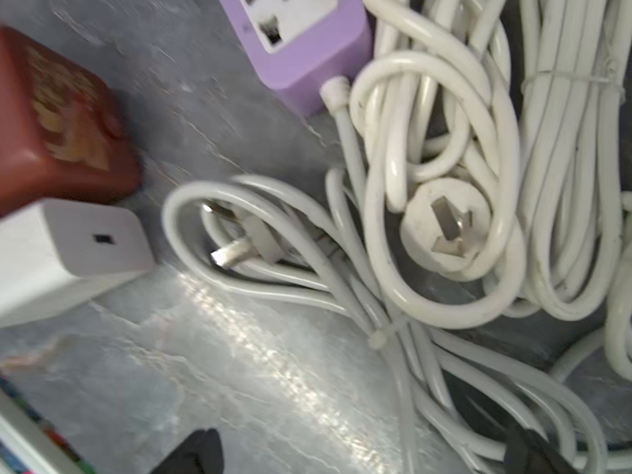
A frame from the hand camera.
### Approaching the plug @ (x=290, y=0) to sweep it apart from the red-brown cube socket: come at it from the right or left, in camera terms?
left

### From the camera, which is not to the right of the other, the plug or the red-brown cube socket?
the red-brown cube socket

